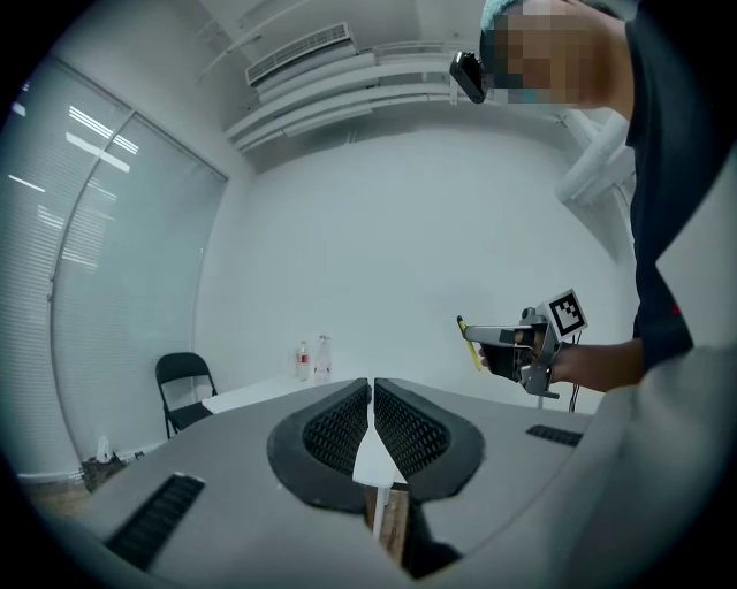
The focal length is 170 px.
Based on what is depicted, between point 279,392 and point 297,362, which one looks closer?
point 279,392

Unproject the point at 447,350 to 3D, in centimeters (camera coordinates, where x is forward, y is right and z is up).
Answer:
(85.4, 41.1, -30.2)

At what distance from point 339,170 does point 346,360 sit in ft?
4.777

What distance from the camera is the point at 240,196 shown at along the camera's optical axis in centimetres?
143.1

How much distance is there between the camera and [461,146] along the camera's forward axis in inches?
40.84

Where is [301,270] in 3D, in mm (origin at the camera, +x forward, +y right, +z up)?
(1164, -482, 160)

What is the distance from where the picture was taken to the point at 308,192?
129.8cm

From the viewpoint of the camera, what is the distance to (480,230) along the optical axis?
0.911 meters

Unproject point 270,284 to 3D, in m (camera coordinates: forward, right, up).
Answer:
(1.219, -0.762, 0.068)

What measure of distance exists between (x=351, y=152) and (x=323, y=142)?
46.9 centimetres

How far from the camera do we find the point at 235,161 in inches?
50.33

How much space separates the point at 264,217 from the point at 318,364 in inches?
54.06

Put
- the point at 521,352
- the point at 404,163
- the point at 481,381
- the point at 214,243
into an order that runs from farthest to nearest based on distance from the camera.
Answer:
1. the point at 214,243
2. the point at 404,163
3. the point at 481,381
4. the point at 521,352

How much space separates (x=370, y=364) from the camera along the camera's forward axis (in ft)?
3.087

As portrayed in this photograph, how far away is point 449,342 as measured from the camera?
0.859 m

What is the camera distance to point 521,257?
82.5 centimetres

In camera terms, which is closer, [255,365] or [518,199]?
[518,199]

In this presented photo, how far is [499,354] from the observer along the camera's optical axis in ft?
0.798

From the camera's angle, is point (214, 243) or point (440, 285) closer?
point (440, 285)

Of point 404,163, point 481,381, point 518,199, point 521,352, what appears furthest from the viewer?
point 404,163

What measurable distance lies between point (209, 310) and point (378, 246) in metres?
1.533

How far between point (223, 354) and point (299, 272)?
1.077 m

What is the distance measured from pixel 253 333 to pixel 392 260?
116.1cm
